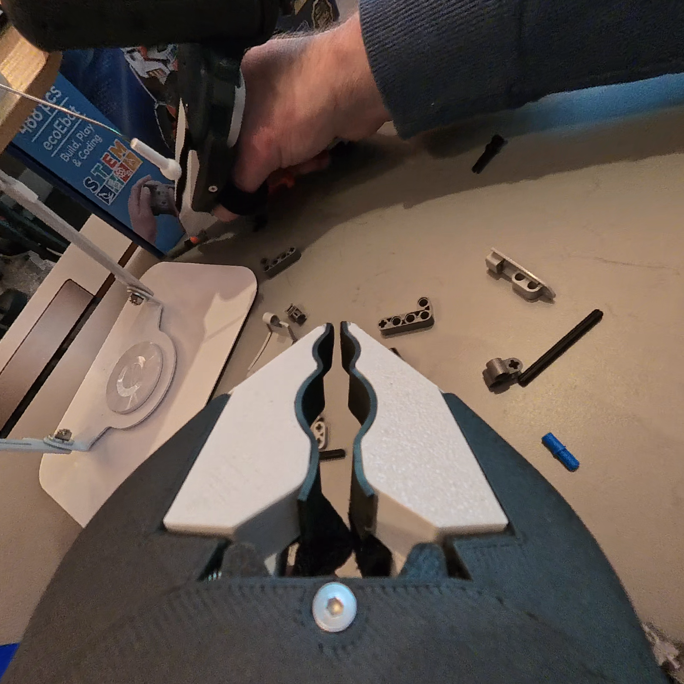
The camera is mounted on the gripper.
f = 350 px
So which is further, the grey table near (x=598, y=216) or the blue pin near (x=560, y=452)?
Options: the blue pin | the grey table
the grey table
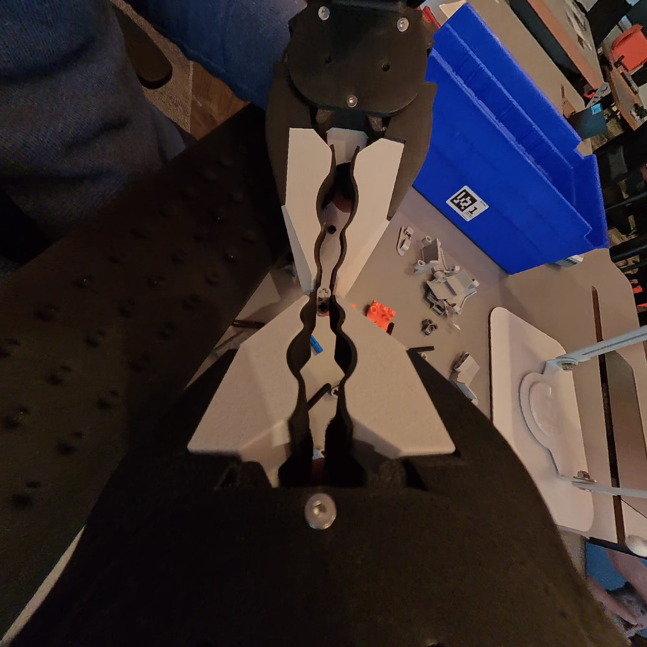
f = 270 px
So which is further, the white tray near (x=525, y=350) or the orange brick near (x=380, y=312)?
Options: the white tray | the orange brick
the white tray
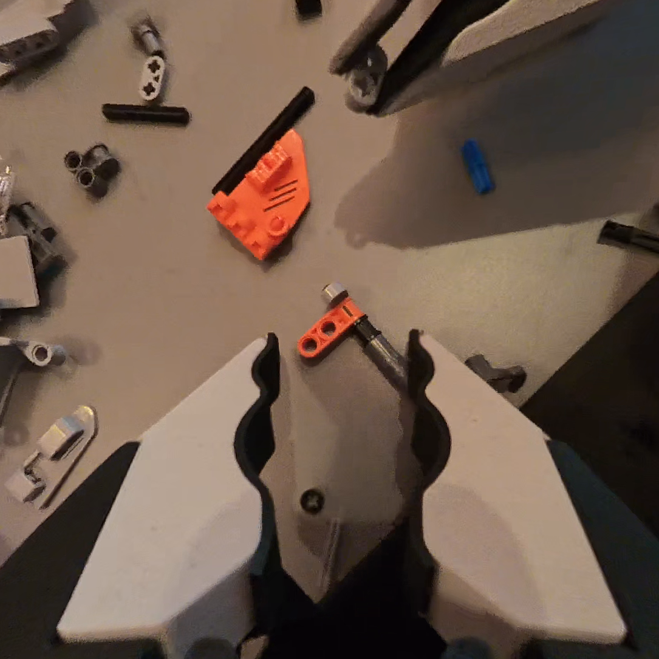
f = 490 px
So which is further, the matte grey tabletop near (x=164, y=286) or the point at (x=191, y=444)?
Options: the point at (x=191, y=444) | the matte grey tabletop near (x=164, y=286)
the matte grey tabletop near (x=164, y=286)
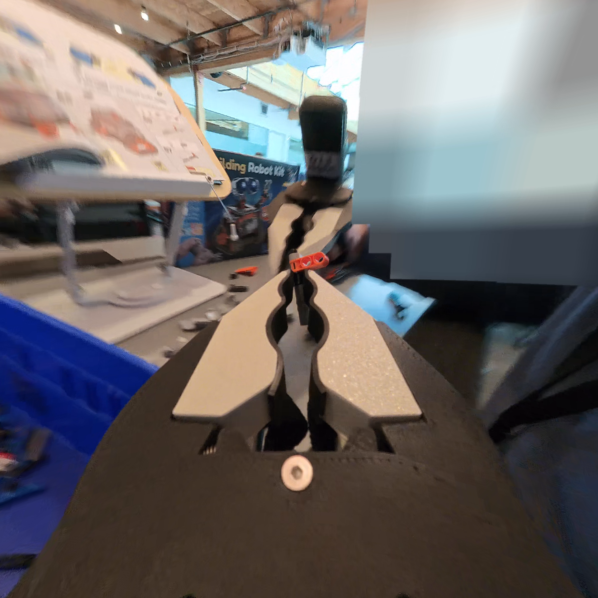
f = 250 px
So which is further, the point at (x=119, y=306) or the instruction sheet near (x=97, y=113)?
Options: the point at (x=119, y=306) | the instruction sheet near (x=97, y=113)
the point at (x=119, y=306)
